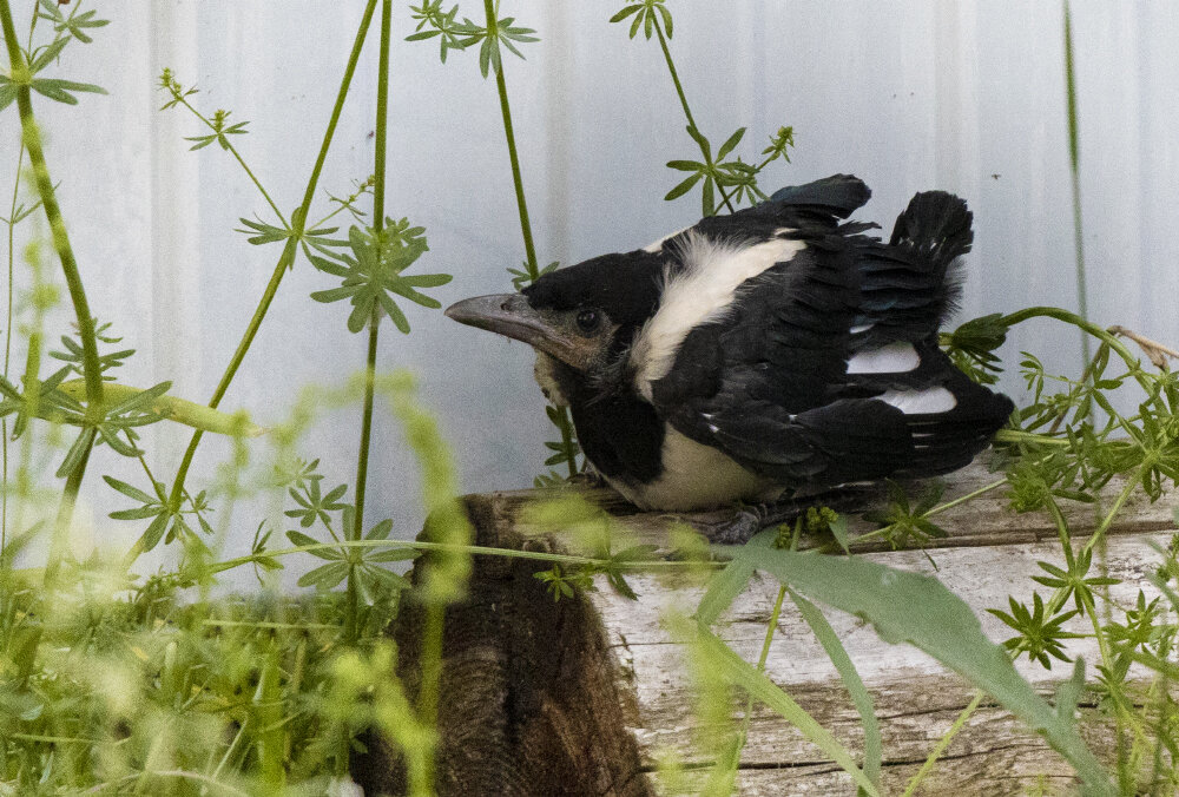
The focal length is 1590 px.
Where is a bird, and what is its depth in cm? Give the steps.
Location: (762, 354)
Opposite edges: (450, 316), (1002, 396)
Apparent span = √((1002 - 450)² + (396 - 316)²) = 558 px
Actual span ≈ 18.5 cm
Distance from the camera = focal length · actual span / apparent span = 1590 · 18.5 / 558 = 52.7 cm
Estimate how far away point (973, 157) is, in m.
0.674
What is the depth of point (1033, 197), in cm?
67.8
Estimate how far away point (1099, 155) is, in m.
0.680
